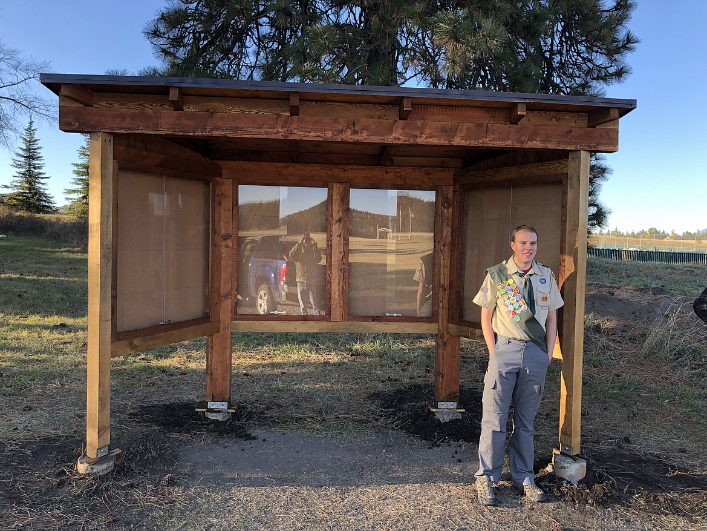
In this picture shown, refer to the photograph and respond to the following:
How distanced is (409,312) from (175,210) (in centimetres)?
242

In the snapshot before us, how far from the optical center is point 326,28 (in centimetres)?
655

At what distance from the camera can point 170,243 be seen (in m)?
4.45

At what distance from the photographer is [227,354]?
502 centimetres

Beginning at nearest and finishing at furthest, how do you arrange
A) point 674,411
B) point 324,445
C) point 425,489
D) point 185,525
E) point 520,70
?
1. point 185,525
2. point 425,489
3. point 324,445
4. point 674,411
5. point 520,70

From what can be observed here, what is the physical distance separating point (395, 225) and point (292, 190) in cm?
108

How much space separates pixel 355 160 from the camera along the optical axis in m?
5.07

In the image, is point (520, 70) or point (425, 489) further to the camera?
point (520, 70)

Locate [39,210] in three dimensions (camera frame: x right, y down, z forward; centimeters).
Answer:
(-2173, -380, 3536)

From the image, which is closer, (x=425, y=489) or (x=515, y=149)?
(x=425, y=489)

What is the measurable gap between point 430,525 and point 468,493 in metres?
0.54

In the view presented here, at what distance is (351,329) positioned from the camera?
4.96 m

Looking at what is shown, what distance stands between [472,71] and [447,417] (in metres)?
4.63

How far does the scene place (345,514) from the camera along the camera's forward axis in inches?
128

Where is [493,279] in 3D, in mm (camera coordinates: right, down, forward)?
(961, 95, 3504)

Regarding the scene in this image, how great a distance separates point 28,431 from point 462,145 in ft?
14.4

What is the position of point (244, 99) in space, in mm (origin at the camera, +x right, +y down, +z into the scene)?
(-782, -1185, 3660)

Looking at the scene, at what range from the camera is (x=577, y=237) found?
3.77 meters

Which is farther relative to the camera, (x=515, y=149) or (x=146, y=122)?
(x=515, y=149)

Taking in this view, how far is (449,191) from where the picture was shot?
5094 mm

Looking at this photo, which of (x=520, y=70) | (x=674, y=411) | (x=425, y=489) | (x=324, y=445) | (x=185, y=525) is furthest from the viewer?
(x=520, y=70)

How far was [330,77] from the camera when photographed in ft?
21.0

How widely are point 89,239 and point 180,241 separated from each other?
3.29ft
